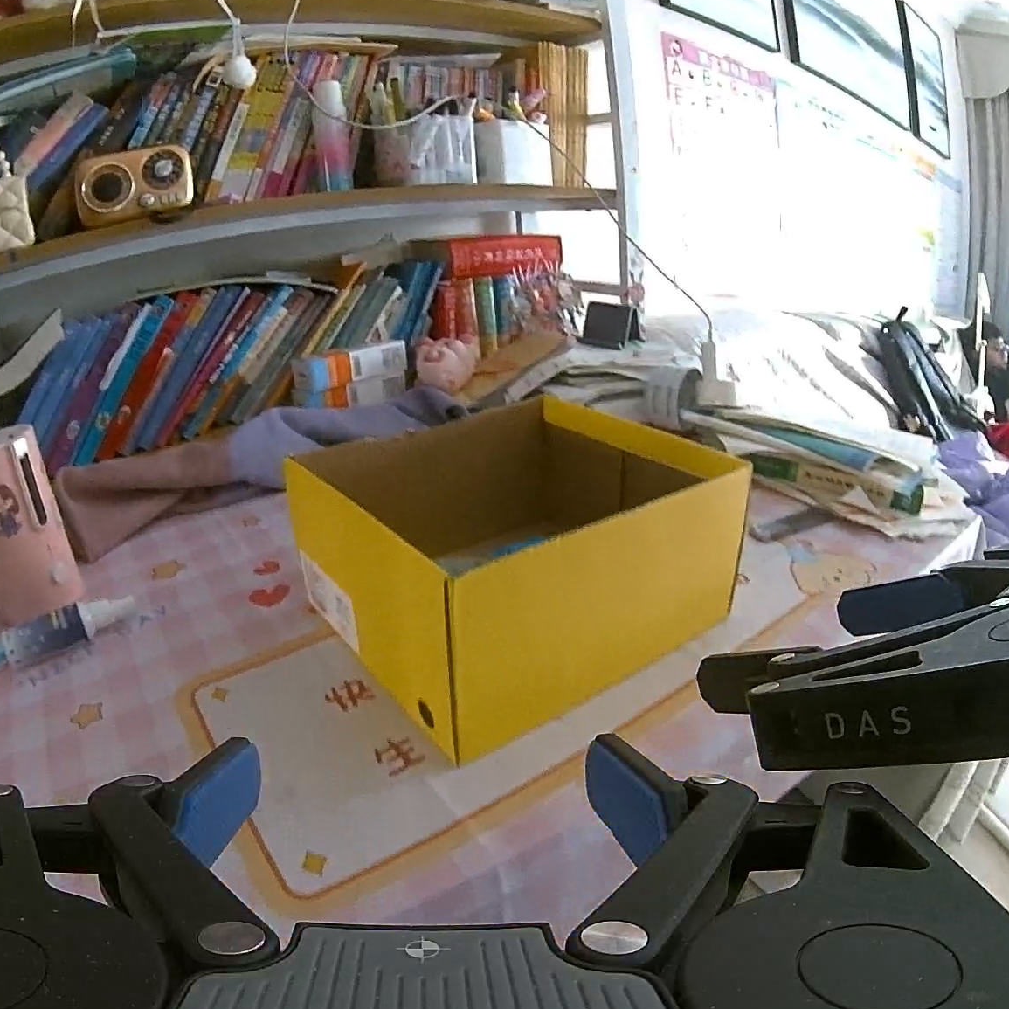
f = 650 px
Operator: Measure the width of the yellow cardboard box from the image. A rough figure will do.
Robot: Looks like 29 cm.
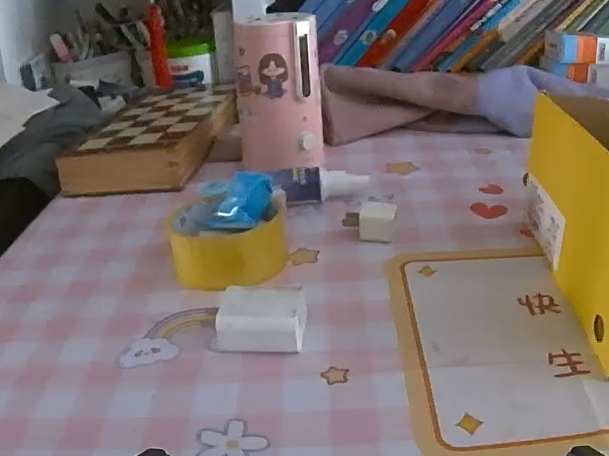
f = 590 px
Operator: Measure the width of the white eraser-like block at (256, 319) from the image. A rough figure will do.
Robot: Looks like 6 cm.
